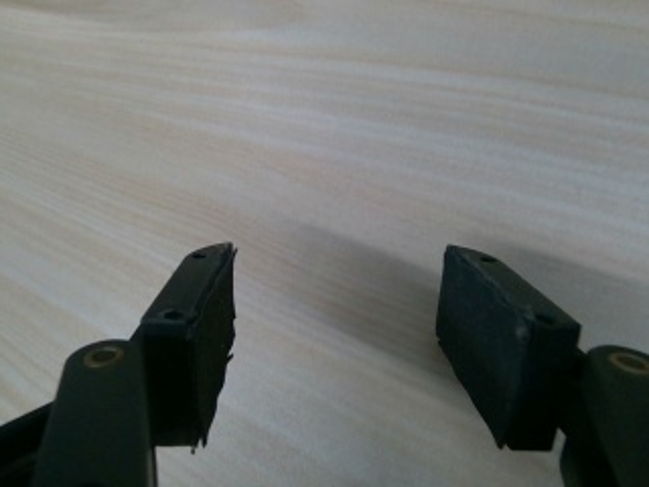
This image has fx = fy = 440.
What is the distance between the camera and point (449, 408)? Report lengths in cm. 12 centimetres
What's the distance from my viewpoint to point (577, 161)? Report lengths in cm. 12 centimetres
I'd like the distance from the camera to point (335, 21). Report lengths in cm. 15 centimetres
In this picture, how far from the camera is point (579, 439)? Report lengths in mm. 66 millimetres
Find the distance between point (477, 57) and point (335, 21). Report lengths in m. 0.05 metres
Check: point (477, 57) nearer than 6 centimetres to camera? No
